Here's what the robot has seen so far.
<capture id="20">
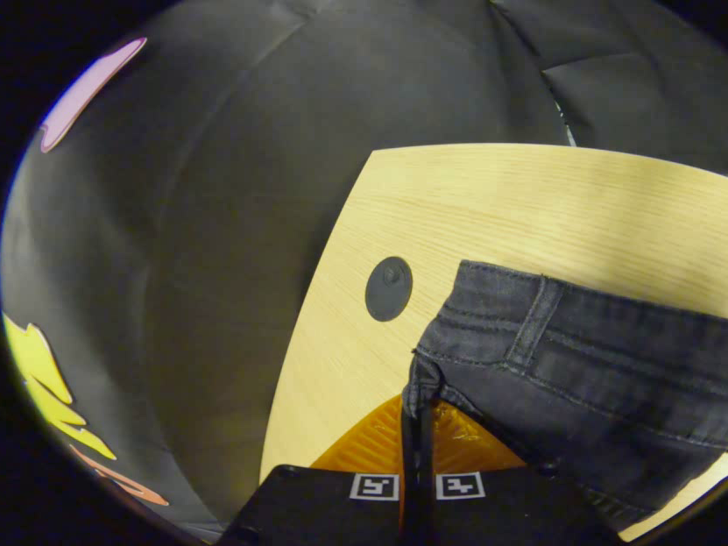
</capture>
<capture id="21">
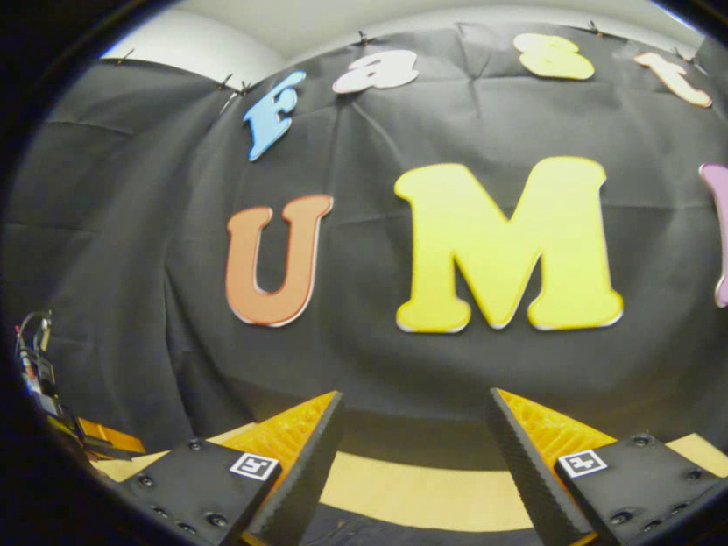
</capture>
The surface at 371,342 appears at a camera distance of four hundred sixty-five millimetres.
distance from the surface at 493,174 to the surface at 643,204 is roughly two hundred seventy-three millimetres
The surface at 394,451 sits four hundred fifty-two millimetres from the camera.
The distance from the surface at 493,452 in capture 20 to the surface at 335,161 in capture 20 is three hundred thirty-nine millimetres.
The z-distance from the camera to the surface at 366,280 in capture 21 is four hundred seventy-seven millimetres.
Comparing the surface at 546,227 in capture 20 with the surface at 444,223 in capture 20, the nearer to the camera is the surface at 546,227 in capture 20.
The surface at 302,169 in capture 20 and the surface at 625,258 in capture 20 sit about three hundred eleven millimetres from each other.
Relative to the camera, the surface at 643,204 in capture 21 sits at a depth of two hundred sixty-nine millimetres.
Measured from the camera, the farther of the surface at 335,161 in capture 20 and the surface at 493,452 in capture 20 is the surface at 335,161 in capture 20.
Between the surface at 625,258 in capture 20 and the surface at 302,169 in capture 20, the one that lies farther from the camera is the surface at 302,169 in capture 20.
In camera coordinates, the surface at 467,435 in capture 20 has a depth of eighty-nine millimetres.
